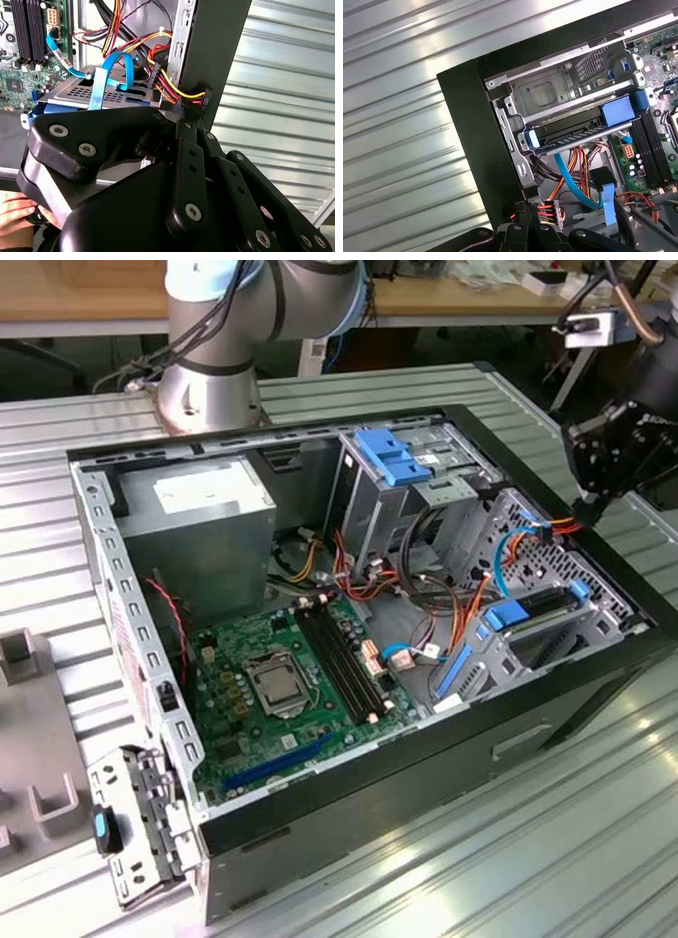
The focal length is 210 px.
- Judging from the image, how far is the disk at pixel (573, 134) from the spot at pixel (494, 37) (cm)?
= 23.7
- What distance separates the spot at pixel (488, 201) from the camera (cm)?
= 17.9
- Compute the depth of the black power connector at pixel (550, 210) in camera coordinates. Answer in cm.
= 18.3
